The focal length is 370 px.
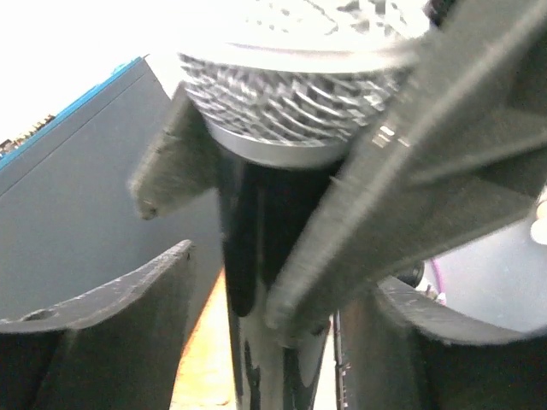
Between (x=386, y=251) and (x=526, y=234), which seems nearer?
(x=386, y=251)

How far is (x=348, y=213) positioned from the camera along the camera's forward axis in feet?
0.200

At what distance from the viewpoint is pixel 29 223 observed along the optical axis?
33.4cm

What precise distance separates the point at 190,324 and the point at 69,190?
0.765 feet

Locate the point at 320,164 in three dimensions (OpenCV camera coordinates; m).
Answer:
(0.009, -0.008, 0.069)

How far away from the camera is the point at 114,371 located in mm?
81

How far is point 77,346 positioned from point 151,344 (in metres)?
0.040

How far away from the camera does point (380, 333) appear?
0.295 ft

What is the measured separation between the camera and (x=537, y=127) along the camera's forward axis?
80 mm

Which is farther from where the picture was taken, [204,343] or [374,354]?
[204,343]

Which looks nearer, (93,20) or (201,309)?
(201,309)

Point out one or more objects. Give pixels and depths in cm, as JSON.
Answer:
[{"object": "handle", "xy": [249, 231], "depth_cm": 8.3}]

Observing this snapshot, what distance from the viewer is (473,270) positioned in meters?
0.586

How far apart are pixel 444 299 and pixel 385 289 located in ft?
1.706

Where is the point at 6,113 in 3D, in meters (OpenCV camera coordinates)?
(-0.508, -0.175, 0.708)

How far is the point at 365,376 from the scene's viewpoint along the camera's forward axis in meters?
0.104

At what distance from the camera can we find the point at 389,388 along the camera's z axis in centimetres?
8.3

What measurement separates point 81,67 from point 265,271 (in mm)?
678
